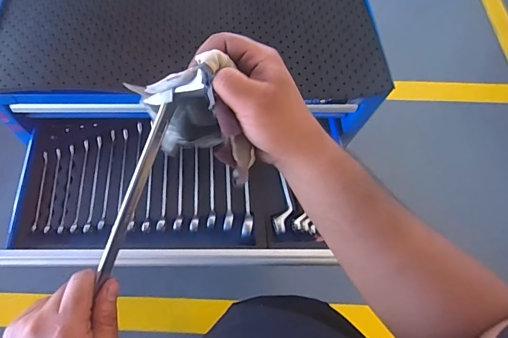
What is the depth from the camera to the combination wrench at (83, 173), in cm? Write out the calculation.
Opposite edges: (87, 140), (72, 233)
Real size across the view ≈ 17.1 cm
Apparent size = √((87 − 72)² + (233 − 140)²) = 94 px
Focal length ≈ 380 px
Distance from the camera = focal length × real size ÷ apparent size = 380 × 17.1 ÷ 94 = 69.1 cm
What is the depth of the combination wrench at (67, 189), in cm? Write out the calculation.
Opposite edges: (73, 144), (60, 233)
Real size across the view ≈ 16.3 cm
Apparent size = √((73 − 60)² + (233 − 144)²) = 90 px
Distance from the camera = focal length × real size ÷ apparent size = 380 × 16.3 ÷ 90 = 68.8 cm
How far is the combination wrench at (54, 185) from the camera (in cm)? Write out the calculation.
Opposite edges: (60, 148), (46, 233)
Real size across the view ≈ 15.5 cm
Apparent size = √((60 − 46)² + (233 − 148)²) = 86 px
Distance from the camera = focal length × real size ÷ apparent size = 380 × 15.5 ÷ 86 = 68.5 cm
